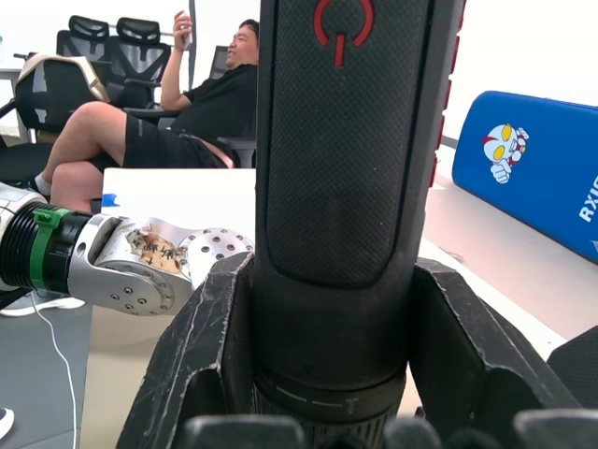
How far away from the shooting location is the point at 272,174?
0.06m

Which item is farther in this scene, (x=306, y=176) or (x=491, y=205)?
(x=491, y=205)

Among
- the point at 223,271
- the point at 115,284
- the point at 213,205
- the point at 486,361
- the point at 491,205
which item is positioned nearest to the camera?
the point at 486,361

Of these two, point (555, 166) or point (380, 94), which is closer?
point (380, 94)

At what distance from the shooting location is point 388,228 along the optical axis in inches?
2.53

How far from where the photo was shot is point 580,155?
1.664 feet

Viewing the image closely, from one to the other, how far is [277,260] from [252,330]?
0.02 m

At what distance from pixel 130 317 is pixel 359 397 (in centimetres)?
26.9

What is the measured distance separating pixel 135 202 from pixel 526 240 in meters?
0.54

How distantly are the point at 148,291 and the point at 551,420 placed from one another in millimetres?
223

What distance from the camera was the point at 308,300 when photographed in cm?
6.8

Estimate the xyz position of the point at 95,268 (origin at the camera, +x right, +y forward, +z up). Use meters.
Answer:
(-0.124, 0.223, -0.029)

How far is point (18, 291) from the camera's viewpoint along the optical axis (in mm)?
244

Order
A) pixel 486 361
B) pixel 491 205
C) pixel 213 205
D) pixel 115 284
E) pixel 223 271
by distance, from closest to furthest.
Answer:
pixel 486 361 → pixel 223 271 → pixel 115 284 → pixel 213 205 → pixel 491 205

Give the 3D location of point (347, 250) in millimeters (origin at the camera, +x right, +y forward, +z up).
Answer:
(8, 65, -5)

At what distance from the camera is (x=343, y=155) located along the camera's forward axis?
61 millimetres

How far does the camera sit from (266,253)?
2.75 inches

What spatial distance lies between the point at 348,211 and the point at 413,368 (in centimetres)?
4.1

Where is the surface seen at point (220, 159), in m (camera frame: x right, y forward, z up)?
(-0.293, 1.373, 0.228)

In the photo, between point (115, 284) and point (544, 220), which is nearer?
point (115, 284)

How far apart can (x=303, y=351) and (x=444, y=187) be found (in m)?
0.71

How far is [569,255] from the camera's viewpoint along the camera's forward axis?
0.49 m

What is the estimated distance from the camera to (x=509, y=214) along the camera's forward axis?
609mm
